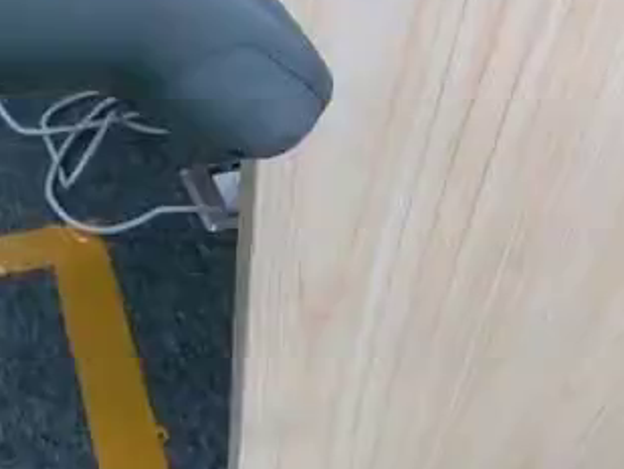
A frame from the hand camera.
- the surface at (540, 106) z distance from camera: 299 mm.
- shallower of the surface at (324, 3) and the surface at (328, 383): The surface at (324, 3).
- est. distance the surface at (592, 154) to the surface at (324, 3): 138 mm.
